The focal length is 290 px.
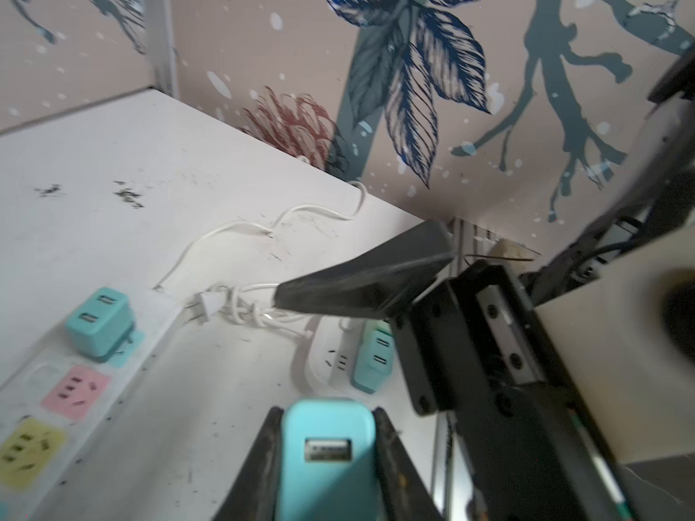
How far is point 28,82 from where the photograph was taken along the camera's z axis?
0.432m

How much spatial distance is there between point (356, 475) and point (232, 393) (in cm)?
25.4

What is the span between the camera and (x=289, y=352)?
0.334 metres

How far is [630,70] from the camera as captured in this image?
426 mm

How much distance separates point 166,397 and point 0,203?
1.070 ft

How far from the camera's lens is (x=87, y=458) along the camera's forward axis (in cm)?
22.2

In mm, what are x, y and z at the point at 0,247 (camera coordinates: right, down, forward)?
(-389, -13, 298)

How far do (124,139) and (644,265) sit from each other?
0.638 metres

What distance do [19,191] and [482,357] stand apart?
1.800ft

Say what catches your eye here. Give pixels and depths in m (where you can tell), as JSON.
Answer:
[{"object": "loose white cable", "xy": [208, 235]}, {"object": "strip", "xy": [46, 383], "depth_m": 0.218}, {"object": "yellow socket", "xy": [24, 453], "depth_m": 0.191}, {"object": "bare plug", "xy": [204, 306], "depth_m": 0.308}, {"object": "teal plug", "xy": [328, 478], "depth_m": 0.074}, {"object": "pink socket", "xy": [75, 391], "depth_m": 0.222}]

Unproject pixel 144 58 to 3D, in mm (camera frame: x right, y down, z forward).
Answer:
(-445, -414, 600)

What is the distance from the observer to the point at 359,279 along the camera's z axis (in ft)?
0.401

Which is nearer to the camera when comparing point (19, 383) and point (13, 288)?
point (19, 383)

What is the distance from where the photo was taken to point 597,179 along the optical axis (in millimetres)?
523

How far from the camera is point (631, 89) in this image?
0.438m

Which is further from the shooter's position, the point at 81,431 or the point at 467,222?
the point at 467,222

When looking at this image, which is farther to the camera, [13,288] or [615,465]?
[13,288]

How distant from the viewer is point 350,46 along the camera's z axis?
1.636 feet
